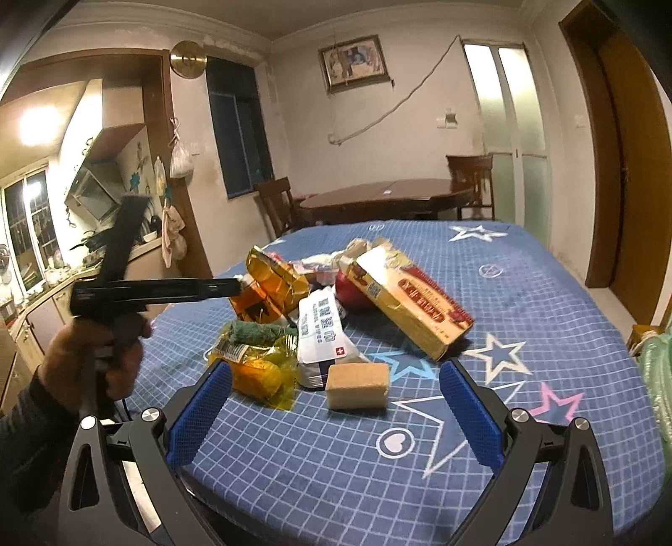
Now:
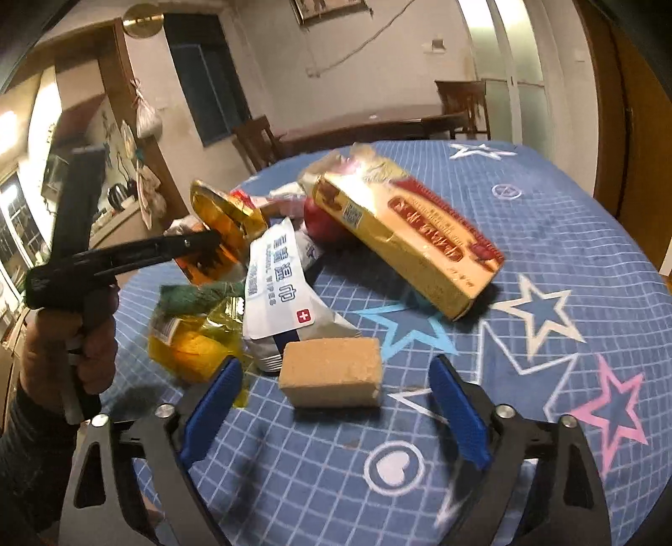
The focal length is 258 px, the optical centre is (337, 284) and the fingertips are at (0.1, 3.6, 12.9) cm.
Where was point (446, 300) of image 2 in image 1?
[431, 347]
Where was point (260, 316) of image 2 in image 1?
[310, 349]
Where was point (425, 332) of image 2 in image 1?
[417, 367]
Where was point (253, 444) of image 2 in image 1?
[298, 431]
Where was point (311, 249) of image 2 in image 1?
[341, 310]
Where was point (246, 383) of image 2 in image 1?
[291, 395]
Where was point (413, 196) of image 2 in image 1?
[415, 279]
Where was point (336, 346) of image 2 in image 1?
[363, 368]
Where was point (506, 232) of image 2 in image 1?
[483, 302]
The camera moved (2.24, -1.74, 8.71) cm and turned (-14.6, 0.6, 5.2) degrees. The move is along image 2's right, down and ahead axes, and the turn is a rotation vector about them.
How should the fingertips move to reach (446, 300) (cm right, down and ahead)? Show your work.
Match in image 1: (431, 347)
Lens distortion: too large to triangulate
Depth ~ 14.6 cm
Right of the camera ~ 6.6 cm
Down from the camera ~ 1.0 cm
From the fingertips = (right, down, depth) - fingertips = (6.6, 1.0, 14.6) - (0.1, 3.6, 12.9) = (6.5, -2.6, 1.7) cm
If I closed now, would that point be between the fingertips? no
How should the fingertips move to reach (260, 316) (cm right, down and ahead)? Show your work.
Match in image 1: (310, 349)
Lens distortion: small
With the camera's turn undone = (310, 349) rotated by (14.6, -0.6, -5.2) degrees = (311, 284)
Disparity in x = 311 - 260 = 51 px
Pixels from centre = 311 - 337 = -26 px
Depth = (focal length * move right - pixels from centre * move ahead) / disparity = (258 * 2.24 - (-26) * 8.71) / 51 = (577.92 - (-226.46)) / 51 = 804.38 / 51 = 15.8 cm
Right of the camera ~ -4.9 cm
Down from the camera ~ 2.1 cm
From the fingertips = (right, down, depth) - fingertips = (-4.9, 2.1, 15.8) - (0.1, 3.6, 12.9) = (-5.0, -1.5, 2.9) cm
If I closed now, would that point be between the fingertips? no
